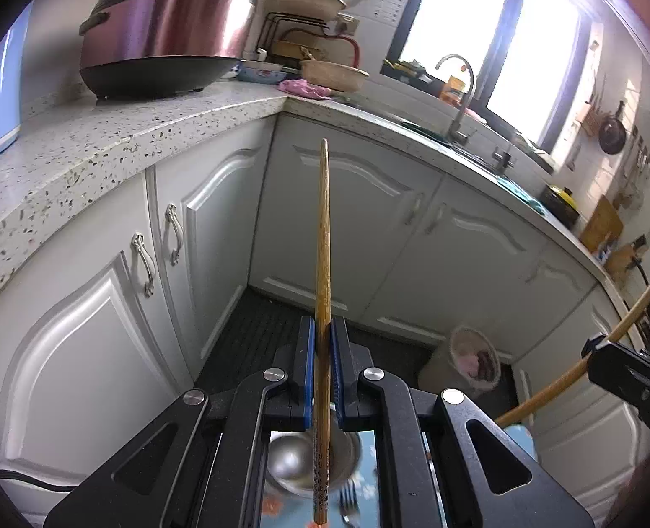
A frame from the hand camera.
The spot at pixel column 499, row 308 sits 33 in from the camera.
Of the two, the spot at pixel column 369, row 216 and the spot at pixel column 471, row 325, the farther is the spot at pixel column 471, row 325.
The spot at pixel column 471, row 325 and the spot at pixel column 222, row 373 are 37 in apart.
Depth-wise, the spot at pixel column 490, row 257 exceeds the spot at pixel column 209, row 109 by 17 in.
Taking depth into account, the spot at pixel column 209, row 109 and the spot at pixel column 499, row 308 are 42 in apart.
